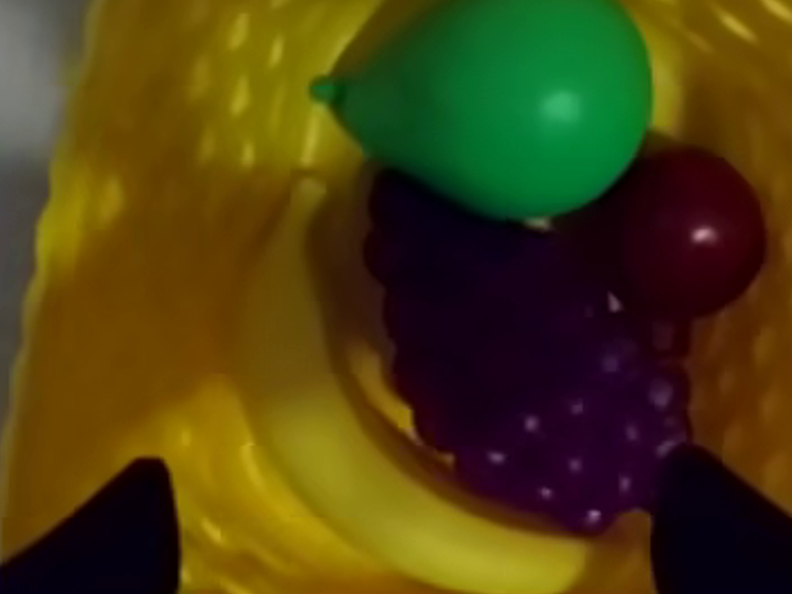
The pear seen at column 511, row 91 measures 6.9 centimetres across.
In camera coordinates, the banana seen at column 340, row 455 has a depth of 23.7 centimetres.
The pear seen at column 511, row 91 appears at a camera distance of 19.7 centimetres.
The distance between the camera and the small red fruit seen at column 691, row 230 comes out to 21.6 centimetres.
